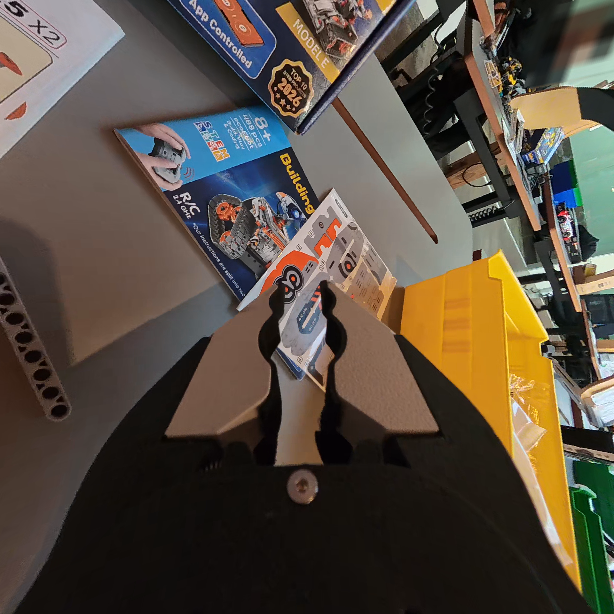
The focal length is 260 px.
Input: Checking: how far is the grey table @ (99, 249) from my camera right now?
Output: 127 mm
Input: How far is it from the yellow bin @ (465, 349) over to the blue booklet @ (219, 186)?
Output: 240 mm
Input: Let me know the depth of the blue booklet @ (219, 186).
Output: 171 mm
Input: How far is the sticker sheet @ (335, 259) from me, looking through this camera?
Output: 241 mm
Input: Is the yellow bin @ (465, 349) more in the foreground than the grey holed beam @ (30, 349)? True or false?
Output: False
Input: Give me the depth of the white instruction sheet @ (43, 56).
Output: 123 mm
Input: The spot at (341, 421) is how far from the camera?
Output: 72 mm
